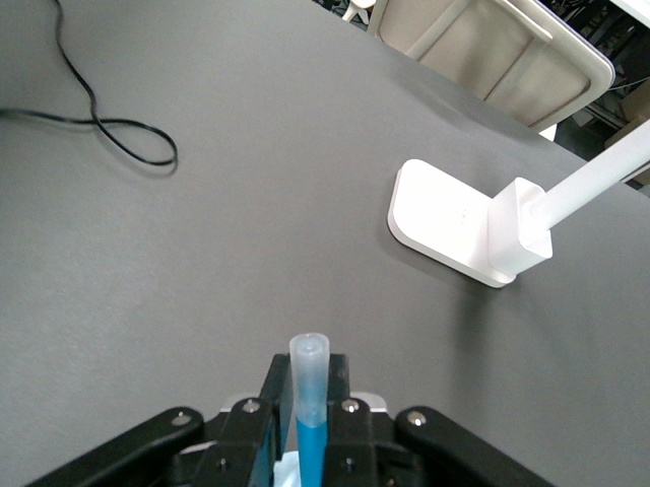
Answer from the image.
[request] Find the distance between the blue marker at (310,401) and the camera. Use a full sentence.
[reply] The blue marker at (310,401) has a depth from the camera of 14.6 cm.
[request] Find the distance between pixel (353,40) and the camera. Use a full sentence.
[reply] Pixel (353,40) has a depth from the camera of 57.5 cm.
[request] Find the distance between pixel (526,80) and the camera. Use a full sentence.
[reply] Pixel (526,80) has a depth from the camera of 69.8 cm.
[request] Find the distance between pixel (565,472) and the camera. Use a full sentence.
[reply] Pixel (565,472) has a depth from the camera of 37.5 cm.
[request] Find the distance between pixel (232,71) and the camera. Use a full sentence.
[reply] Pixel (232,71) has a depth from the camera of 44.9 cm.
